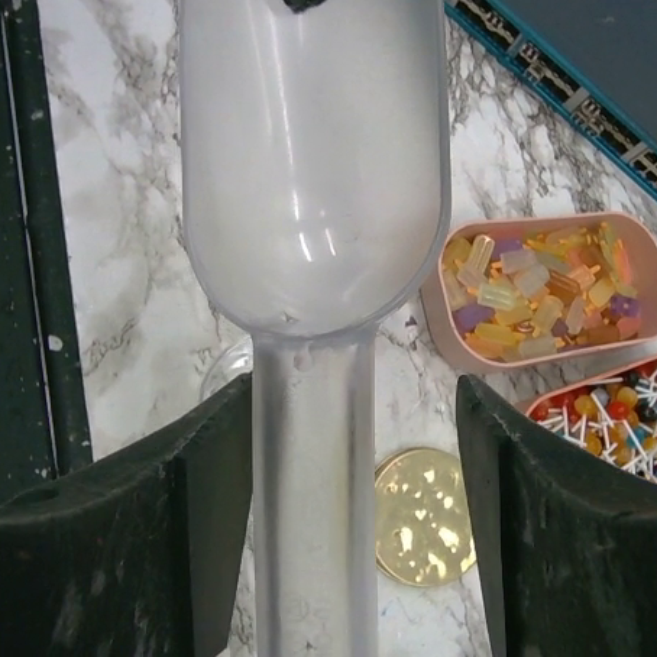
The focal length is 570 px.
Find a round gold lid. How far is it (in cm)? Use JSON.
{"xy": [424, 544], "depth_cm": 34.8}
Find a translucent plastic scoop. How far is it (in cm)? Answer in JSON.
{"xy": [314, 110], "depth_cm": 12.5}
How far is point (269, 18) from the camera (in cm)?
12.5
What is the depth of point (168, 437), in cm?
10.1
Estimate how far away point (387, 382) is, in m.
0.38
